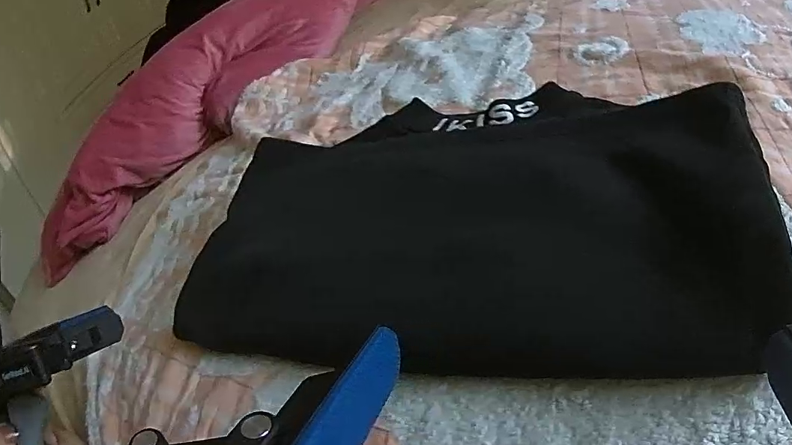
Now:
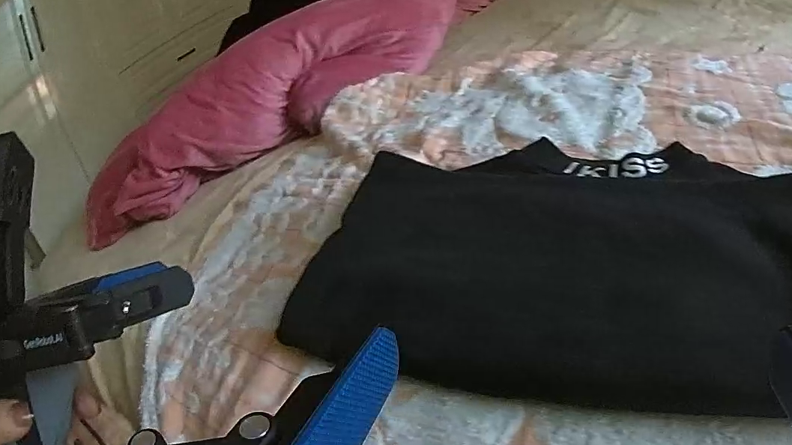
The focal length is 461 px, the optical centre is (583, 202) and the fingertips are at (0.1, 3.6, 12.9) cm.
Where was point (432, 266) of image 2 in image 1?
[292, 243]
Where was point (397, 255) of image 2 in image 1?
[265, 238]
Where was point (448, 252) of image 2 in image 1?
[308, 228]
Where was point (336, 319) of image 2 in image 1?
[217, 310]
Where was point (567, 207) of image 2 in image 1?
[426, 165]
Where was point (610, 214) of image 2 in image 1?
[467, 167]
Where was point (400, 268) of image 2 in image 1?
[265, 250]
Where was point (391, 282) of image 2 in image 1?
[257, 265]
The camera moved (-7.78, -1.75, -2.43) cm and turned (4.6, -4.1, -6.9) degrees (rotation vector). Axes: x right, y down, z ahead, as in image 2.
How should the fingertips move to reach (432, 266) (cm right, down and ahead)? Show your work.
In image 1: (292, 243)
Lens distortion: too large to triangulate
Estimated depth: about 30.6 cm
Right of the camera: about -10.4 cm
Down from the camera: about 4.4 cm
From the fingertips = (right, down, depth) - fingertips = (-10.4, 4.4, 30.6) - (0.1, 3.6, 12.9) = (-10.5, 0.8, 17.7) cm
Would closing now pinch that exact spot? no
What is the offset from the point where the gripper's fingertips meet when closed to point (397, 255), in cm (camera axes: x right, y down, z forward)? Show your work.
In image 1: (265, 238)
Lens distortion: too large to triangulate
Estimated depth: about 31.7 cm
Right of the camera: about -13.6 cm
Down from the camera: about 3.9 cm
From the fingertips = (right, down, depth) - fingertips = (-13.6, 3.9, 31.7) - (0.1, 3.6, 12.9) = (-13.7, 0.3, 18.8) cm
Would closing now pinch that exact spot? no
